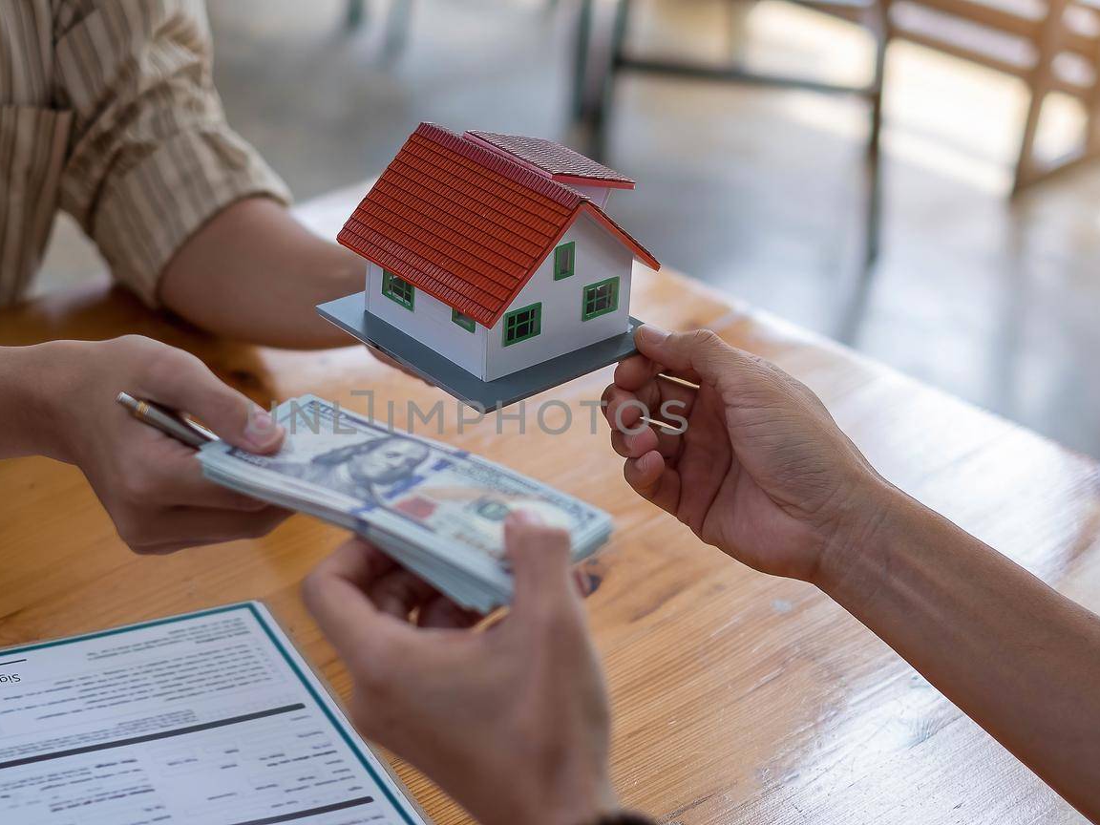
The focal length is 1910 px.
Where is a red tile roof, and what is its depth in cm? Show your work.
Pixel: (466, 222)
Edge pixels: (353, 213), (659, 264)
Size in the image = sqrt((659 - 353)**2 + (264 - 213)**2) = 310 px
Actual size ~ 13.1 cm
Distance = focal length * actual size / size in the image = 1910 * 13.1 / 310 = 80.7 cm
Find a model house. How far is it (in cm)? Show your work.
Pixel: (494, 256)
Edge pixels: (349, 219), (628, 292)
Size in the image = sqrt((628 - 349)**2 + (292 - 219)**2) = 288 px
Actual size ~ 12.3 cm
Distance = focal length * actual size / size in the image = 1910 * 12.3 / 288 = 81.6 cm
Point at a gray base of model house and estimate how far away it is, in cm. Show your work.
Pixel: (463, 378)
Edge pixels: (316, 310), (631, 353)
Size in the image = sqrt((631 - 316)**2 + (353 - 310)**2) = 318 px
Actual size ~ 13.7 cm
Distance = focal length * actual size / size in the image = 1910 * 13.7 / 318 = 82.3 cm
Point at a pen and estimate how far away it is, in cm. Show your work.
Pixel: (168, 420)
Edge pixels: (115, 396), (214, 440)
Size in the image = sqrt((214 - 115)**2 + (440 - 396)**2) = 108 px
Actual size ~ 4.4 cm
Distance = focal length * actual size / size in the image = 1910 * 4.4 / 108 = 77.8 cm
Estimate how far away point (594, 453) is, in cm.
98.4
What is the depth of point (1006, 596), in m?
0.795
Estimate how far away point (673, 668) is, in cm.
84.4
